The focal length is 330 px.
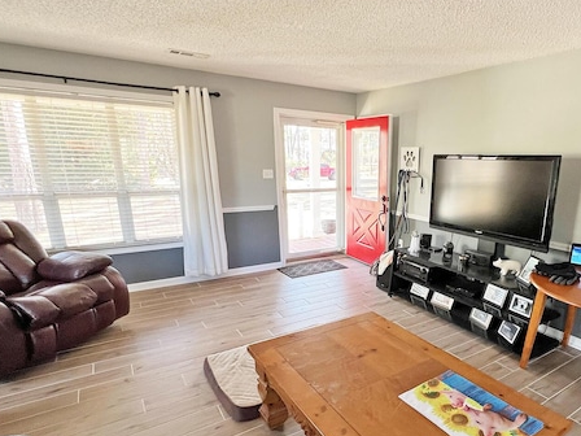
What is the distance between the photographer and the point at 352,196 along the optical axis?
15.5 ft

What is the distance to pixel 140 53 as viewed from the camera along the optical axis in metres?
3.29

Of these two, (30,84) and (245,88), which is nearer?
(30,84)

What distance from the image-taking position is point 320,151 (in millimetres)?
4791

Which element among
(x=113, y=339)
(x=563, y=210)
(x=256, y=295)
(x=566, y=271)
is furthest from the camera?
(x=256, y=295)

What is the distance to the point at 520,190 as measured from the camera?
93.6 inches

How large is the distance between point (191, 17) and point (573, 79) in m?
2.76

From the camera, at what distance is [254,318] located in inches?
120

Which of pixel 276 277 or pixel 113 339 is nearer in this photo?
pixel 113 339

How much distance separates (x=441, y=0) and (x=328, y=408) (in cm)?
211

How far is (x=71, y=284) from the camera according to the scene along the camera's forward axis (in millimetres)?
2718

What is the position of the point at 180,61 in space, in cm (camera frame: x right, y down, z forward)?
(-101, -150, 350)

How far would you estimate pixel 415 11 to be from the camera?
1.92 meters

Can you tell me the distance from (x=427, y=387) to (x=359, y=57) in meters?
2.67

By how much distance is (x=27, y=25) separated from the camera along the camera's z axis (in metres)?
2.66

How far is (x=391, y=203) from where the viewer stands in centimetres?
419

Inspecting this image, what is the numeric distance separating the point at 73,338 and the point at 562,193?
3842mm

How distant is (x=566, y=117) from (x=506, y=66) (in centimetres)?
72

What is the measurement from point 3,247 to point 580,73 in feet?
15.3

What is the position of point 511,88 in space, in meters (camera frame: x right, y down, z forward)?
(1.94, -1.12, 2.72)

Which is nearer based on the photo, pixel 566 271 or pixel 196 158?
pixel 566 271

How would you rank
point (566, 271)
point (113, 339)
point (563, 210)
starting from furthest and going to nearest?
point (113, 339), point (563, 210), point (566, 271)

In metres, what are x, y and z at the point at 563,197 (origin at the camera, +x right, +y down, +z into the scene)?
(2.16, -0.16, 2.36)
